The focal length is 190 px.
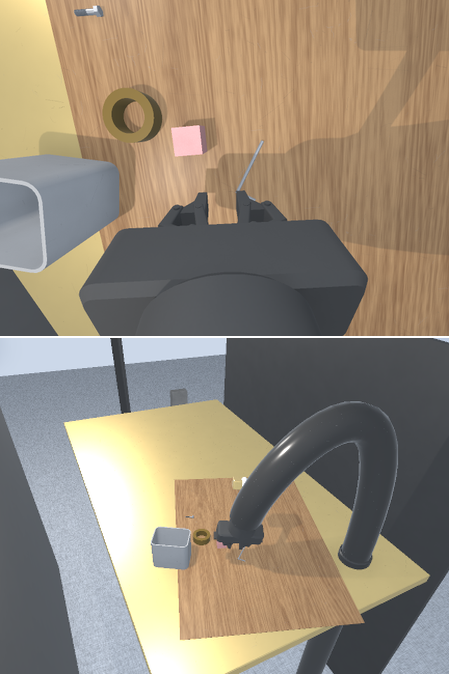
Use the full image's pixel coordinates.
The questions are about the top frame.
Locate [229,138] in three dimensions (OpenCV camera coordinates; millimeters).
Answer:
(5, -30, 191)

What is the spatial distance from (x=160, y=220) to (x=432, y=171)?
279mm

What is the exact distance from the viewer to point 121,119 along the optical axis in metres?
0.191

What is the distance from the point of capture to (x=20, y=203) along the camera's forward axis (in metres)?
0.197

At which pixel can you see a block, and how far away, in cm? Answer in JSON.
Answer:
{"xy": [190, 140], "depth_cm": 16.9}

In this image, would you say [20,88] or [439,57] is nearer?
[439,57]

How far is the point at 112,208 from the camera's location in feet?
0.667

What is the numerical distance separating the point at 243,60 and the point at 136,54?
10.4cm

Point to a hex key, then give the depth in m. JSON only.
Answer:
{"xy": [249, 168], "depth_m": 0.192}

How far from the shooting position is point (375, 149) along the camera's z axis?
18.2 centimetres

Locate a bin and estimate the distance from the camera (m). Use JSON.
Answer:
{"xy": [63, 205], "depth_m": 0.143}

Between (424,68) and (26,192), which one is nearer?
(424,68)

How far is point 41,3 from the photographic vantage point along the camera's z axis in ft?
0.599

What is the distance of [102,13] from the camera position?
177 mm

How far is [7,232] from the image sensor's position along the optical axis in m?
0.176

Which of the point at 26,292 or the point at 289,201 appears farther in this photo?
the point at 26,292

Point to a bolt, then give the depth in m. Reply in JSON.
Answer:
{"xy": [90, 12], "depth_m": 0.174}

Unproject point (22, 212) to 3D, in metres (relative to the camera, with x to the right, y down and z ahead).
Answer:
(-0.213, 0.047, 0.200)

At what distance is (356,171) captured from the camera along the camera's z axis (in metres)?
0.187

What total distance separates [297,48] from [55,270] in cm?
37.4

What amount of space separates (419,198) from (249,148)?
17.3 cm
